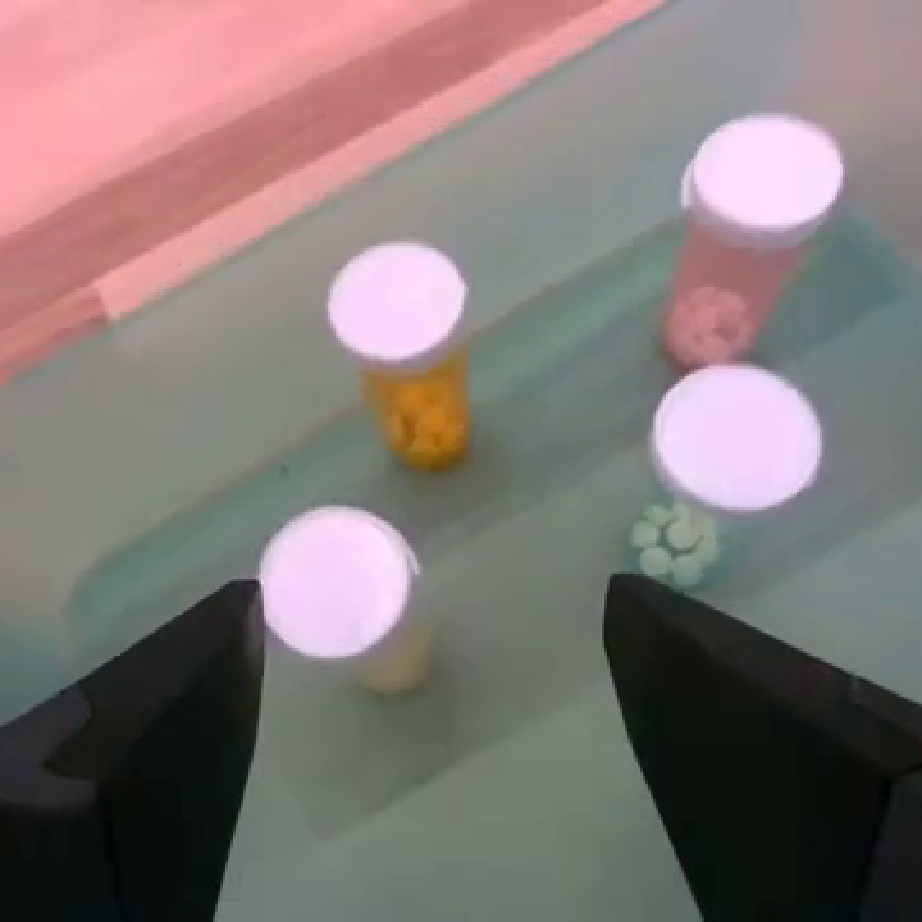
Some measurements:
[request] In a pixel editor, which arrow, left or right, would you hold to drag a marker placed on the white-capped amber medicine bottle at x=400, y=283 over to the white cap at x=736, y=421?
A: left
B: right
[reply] B
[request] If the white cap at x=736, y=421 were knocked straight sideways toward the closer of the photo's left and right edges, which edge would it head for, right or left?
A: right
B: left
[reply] A
